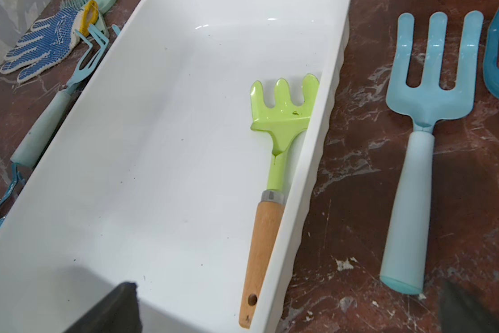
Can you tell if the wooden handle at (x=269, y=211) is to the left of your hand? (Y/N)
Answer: Y
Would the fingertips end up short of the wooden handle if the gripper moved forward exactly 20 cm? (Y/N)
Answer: N
